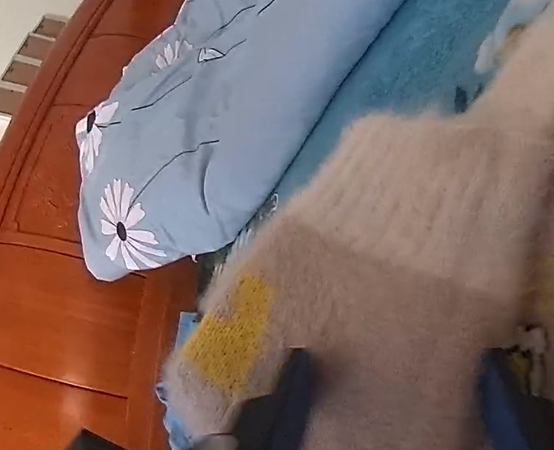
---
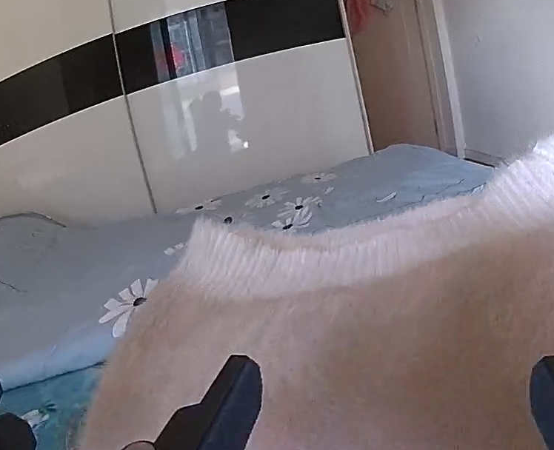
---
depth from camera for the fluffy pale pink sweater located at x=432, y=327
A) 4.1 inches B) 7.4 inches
B) 7.4 inches
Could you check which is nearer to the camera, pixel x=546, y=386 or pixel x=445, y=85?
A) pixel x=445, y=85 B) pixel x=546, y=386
B) pixel x=546, y=386
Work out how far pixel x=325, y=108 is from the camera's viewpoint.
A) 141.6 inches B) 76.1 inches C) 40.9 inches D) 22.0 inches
B) 76.1 inches
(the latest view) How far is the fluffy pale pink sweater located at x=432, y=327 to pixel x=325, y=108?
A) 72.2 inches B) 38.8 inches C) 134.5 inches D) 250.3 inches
A) 72.2 inches
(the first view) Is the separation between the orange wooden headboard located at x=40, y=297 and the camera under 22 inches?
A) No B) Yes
A) No
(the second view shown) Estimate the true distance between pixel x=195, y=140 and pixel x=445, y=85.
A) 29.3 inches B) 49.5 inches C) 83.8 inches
C) 83.8 inches
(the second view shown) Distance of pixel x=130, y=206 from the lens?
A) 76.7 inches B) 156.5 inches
A) 76.7 inches
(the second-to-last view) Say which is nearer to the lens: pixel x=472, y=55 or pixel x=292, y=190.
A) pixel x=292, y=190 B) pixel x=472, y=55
B) pixel x=472, y=55
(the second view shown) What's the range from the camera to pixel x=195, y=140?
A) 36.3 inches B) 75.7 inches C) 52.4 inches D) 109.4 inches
B) 75.7 inches
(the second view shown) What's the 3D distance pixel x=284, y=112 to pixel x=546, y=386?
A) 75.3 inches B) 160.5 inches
A) 75.3 inches
